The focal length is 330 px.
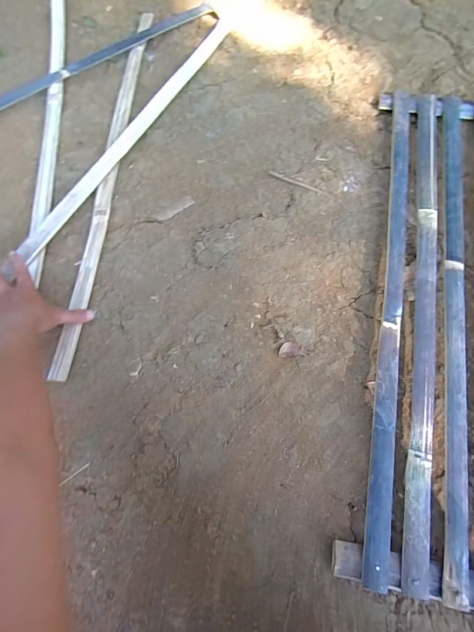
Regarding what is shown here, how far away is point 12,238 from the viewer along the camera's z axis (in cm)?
62.4

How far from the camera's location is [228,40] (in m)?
0.799

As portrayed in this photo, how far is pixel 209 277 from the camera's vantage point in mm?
592

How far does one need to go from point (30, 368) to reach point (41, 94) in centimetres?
71.8

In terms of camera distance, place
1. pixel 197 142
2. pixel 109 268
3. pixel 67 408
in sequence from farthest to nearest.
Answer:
pixel 197 142 → pixel 109 268 → pixel 67 408

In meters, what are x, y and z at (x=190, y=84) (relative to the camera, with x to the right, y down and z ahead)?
(-0.106, -0.528, 0.746)

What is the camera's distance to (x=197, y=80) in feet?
2.459

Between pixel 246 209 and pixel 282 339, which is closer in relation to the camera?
pixel 282 339

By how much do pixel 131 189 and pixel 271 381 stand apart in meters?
0.470

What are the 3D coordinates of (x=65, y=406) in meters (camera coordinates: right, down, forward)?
(-0.275, 0.146, 0.527)

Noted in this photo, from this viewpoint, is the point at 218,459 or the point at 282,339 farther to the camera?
the point at 282,339

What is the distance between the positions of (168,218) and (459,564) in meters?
0.700

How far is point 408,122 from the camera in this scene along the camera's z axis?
0.672 meters

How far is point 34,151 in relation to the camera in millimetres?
702

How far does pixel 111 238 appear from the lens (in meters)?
0.618

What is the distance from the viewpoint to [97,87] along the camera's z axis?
0.750 meters

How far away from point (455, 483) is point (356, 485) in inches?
5.21

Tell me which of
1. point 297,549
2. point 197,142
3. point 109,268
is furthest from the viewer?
point 197,142

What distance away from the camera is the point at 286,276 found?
23.40 inches

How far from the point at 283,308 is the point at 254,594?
41.9cm

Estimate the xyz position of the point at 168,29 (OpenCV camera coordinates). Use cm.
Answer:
(-17.0, -71.4, 81.3)

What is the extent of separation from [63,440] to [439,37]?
115.3 centimetres

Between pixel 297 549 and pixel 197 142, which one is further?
pixel 197 142
